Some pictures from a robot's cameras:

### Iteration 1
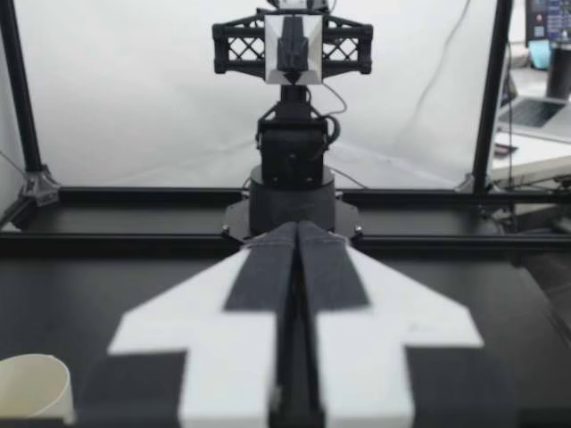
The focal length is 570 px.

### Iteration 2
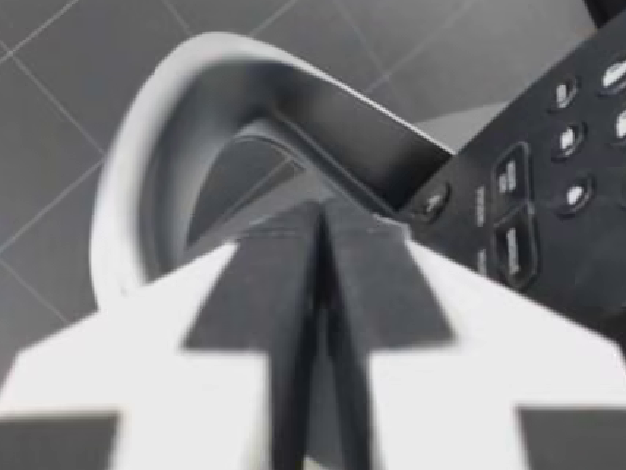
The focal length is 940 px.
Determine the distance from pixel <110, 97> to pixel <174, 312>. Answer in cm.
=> I get 26.1 cm.
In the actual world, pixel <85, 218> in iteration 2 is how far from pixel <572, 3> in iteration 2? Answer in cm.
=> Looks like 21.6 cm.
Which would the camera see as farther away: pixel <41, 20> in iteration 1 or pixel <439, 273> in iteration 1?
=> I'd go with pixel <41, 20> in iteration 1.
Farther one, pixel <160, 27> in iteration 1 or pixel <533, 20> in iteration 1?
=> It would be pixel <533, 20> in iteration 1.
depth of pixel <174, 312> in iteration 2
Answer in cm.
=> The depth is 7.9 cm.
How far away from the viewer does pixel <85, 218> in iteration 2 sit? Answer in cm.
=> Pixel <85, 218> in iteration 2 sits about 33.6 cm away.
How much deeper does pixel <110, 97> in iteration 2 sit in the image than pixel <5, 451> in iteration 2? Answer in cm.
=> It's 26.9 cm farther away.
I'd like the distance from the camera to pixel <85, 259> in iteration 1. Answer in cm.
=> Estimated at 76.2 cm.
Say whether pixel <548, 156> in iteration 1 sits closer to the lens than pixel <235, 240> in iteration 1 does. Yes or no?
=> no
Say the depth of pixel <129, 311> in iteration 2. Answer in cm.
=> Depth: 7.9 cm.
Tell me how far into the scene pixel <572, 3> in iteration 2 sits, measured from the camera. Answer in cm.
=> 38.5 cm.
